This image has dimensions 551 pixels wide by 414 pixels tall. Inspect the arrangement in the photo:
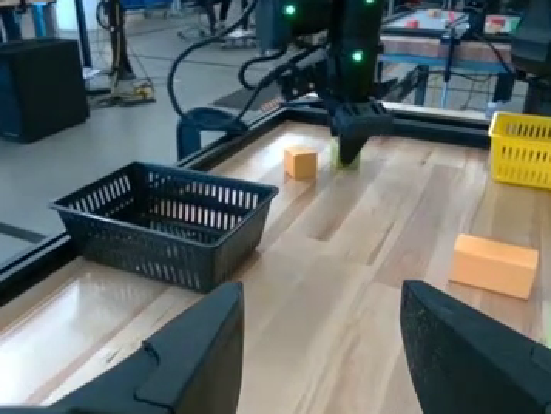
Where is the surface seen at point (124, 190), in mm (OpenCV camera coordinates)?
(-142, -15, 474)

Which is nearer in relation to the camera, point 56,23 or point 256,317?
point 256,317

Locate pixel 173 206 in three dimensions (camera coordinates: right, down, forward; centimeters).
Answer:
(-9.8, 0.0, 48.3)

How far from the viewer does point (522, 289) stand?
37.2 cm

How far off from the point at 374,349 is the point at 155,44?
5.683 metres

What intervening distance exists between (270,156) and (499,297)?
0.349 meters

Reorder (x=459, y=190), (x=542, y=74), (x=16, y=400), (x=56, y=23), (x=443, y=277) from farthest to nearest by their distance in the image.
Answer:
(x=56, y=23) → (x=542, y=74) → (x=459, y=190) → (x=443, y=277) → (x=16, y=400)

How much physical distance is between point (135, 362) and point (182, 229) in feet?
1.339

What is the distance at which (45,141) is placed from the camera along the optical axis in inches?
146.64

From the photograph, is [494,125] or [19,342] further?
[494,125]

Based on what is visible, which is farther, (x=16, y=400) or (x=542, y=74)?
(x=542, y=74)

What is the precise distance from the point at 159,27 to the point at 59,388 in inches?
233.01

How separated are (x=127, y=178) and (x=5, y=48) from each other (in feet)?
11.874

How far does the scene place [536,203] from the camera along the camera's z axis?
0.532m

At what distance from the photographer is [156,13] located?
562.4cm

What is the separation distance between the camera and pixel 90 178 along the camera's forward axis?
3115mm

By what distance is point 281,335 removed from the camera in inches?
13.34

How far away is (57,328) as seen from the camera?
13.54 inches

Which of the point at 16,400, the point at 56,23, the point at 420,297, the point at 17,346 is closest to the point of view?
the point at 420,297

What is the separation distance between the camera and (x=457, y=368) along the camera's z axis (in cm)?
7.8

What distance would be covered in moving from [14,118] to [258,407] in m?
3.907

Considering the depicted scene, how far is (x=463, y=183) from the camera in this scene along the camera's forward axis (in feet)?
1.899

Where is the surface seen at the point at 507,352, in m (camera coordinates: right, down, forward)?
(0.033, 0.021, 0.070)
